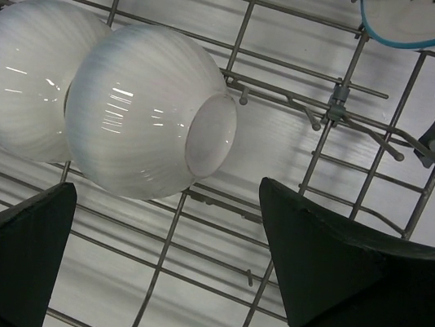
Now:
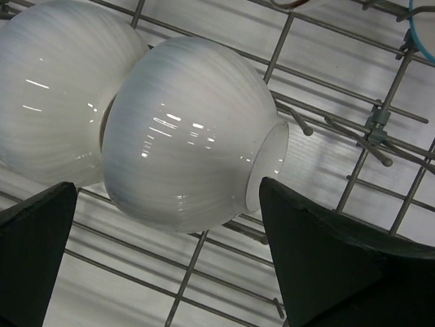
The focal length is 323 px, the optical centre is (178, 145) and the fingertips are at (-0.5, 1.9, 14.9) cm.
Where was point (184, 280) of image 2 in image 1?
[163, 251]
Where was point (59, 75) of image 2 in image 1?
[31, 61]
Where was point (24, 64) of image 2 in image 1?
[3, 54]
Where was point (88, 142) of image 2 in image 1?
[55, 116]
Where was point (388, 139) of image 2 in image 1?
[347, 115]
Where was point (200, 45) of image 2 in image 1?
[148, 29]
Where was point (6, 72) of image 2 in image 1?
out of view
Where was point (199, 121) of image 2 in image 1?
[140, 93]
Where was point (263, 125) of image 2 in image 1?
[200, 96]
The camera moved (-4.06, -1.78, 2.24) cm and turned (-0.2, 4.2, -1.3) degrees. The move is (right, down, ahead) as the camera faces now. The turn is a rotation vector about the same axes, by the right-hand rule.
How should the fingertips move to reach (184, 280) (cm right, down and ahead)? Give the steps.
Same point in image 1: (163, 251)
Lens distortion: small
Corrected for the turn = (163, 251) rotated by (0.2, -4.2, 1.3) degrees = (137, 250)
Disparity in x = 137 - 184 = -47 px
Pixels from centre = 137 - 178 = -41 px
Depth = (focal length * move right - pixels from centre * move ahead) / disparity = (323 * (-4.06) - (-41) * 2.24) / (-47) = (-1311.38 - (-91.84)) / (-47) = -1219.54 / (-47) = 25.9 cm
Right of the camera = (x - centre x) * depth / focal length = (184 - 178) * 25.9 / 323 = 0.5 cm
Down from the camera = (y - centre y) * depth / focal length = (280 - 145) * 25.9 / 323 = 10.8 cm
Offset = (right, down, depth) - fingertips = (0.5, 10.8, 25.9) - (-0.5, 1.9, 14.9) = (1.0, 8.9, 11.0) cm
Between the fingers? no
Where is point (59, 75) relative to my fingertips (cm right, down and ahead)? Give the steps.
Same point in image 1: (31, 61)
Lens distortion: small
Corrected for the turn = (31, 61) rotated by (0.2, -4.2, 1.3) degrees = (3, 53)
Disparity in x = 3 - 59 = -56 px
Pixels from centre = 3 - 178 = -175 px
Depth = (focal length * move right - pixels from centre * move ahead) / disparity = (323 * (-4.06) - (-175) * 2.24) / (-56) = (-1311.38 - (-392)) / (-56) = -919.38 / (-56) = 16.4 cm
Right of the camera = (x - centre x) * depth / focal length = (59 - 178) * 16.4 / 323 = -6.0 cm
Down from the camera = (y - centre y) * depth / focal length = (75 - 145) * 16.4 / 323 = -3.6 cm
Offset = (right, down, depth) - fingertips = (-6.0, -3.6, 16.4) - (-0.5, 1.9, 14.9) = (-5.5, -5.5, 1.5) cm
Between the fingers? no
